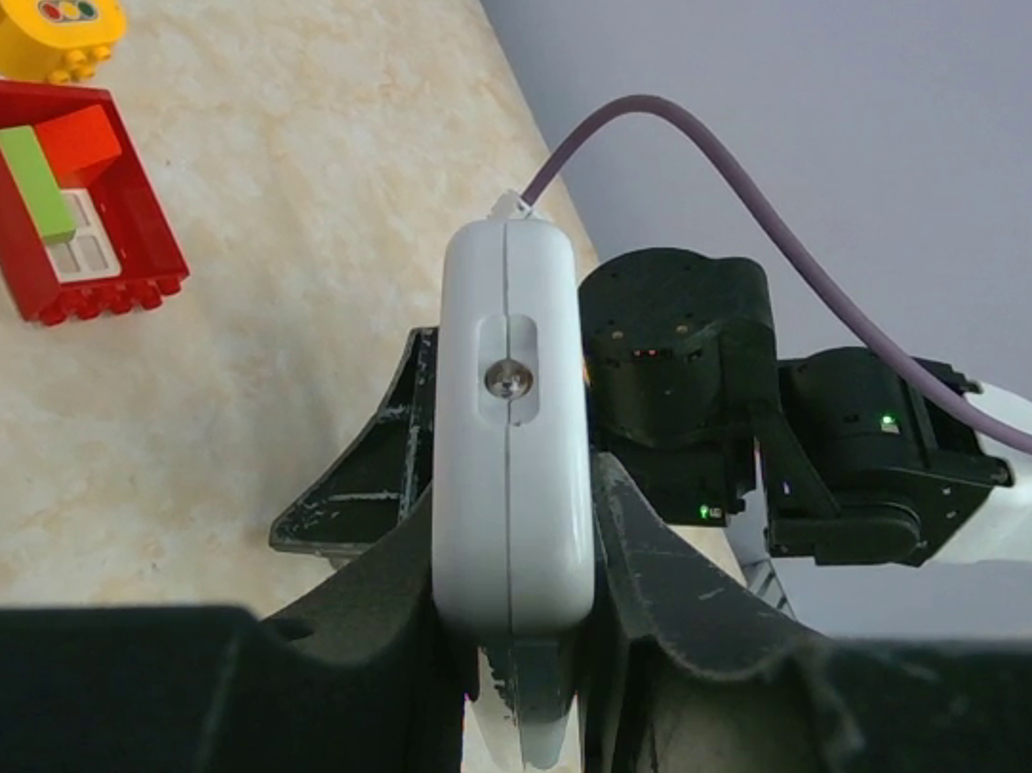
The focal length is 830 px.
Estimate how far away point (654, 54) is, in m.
0.834
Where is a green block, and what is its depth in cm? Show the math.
Pixel: (19, 145)
Endpoints: (12, 128), (64, 240)
Size in the image = √((64 − 12)² + (240 − 128)²) = 123 px
Actual size ≈ 5.2 cm
Depth = focal length × actual size / size in the image = 830 × 5.2 / 123 = 35.1 cm
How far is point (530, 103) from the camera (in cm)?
90.7
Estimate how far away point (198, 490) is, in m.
0.381
